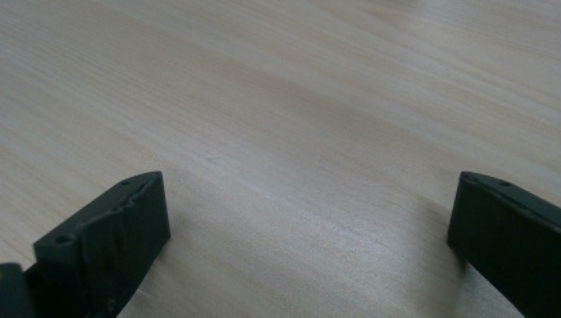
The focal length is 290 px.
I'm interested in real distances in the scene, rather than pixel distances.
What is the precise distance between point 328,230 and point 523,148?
0.09 metres

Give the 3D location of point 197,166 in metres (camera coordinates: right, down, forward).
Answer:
(-0.033, 0.003, 0.115)

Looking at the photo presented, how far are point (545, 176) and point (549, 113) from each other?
0.103 feet

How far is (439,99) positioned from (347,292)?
9.1cm

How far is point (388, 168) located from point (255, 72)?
0.239ft

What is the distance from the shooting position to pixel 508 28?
0.14 meters

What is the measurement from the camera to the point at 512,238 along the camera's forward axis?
64 millimetres

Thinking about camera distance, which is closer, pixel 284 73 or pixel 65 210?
pixel 65 210

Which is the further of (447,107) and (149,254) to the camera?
(447,107)

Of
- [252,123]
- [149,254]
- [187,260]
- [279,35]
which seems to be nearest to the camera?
[149,254]

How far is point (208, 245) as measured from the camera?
102mm

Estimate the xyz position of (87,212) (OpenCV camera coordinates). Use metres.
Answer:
(-0.041, 0.011, 0.062)

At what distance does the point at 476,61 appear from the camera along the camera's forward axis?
13.6 cm

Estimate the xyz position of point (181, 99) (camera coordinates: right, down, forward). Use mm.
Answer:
(-44, -27, 129)

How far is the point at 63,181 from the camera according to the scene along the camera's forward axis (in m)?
0.11

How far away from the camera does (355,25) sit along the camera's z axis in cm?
14.7

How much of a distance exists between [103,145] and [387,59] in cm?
13.2

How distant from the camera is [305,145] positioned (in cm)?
11.8

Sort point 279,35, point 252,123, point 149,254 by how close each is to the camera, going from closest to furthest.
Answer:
point 149,254, point 252,123, point 279,35

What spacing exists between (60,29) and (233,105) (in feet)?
0.34

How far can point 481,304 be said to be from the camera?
3.67 inches

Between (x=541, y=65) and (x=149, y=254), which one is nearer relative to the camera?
(x=149, y=254)

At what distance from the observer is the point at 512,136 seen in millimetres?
119
